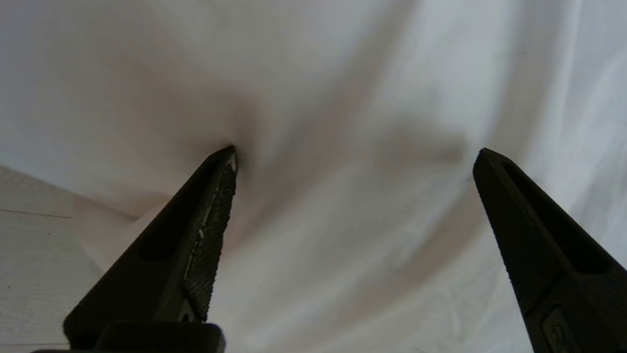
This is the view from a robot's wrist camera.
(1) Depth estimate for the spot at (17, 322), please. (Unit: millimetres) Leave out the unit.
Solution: 535
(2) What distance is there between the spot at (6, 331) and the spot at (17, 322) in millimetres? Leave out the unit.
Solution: 16
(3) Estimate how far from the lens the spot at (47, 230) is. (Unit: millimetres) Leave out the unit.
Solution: 548
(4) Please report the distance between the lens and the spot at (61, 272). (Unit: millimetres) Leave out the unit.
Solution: 556
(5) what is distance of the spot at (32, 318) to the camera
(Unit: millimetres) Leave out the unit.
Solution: 543
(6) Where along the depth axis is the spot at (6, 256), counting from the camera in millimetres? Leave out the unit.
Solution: 527
